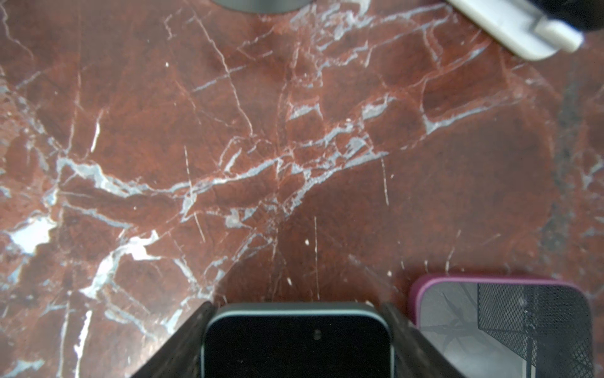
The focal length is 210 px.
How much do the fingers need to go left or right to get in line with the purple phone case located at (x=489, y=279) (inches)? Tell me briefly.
Around 3.3 inches right.

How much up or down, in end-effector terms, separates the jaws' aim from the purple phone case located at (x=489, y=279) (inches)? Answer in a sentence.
Offset is 0.7 inches up.

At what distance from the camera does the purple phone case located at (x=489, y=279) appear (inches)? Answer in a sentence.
The depth is 3.5 inches.

